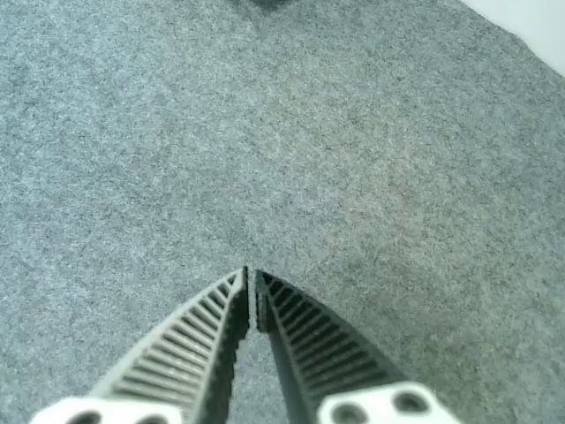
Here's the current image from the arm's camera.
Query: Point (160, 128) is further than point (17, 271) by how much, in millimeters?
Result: approximately 46 mm
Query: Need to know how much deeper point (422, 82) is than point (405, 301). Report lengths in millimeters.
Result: approximately 66 mm
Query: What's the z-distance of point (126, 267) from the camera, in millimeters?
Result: approximately 282 mm
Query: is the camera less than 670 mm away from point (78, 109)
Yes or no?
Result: yes
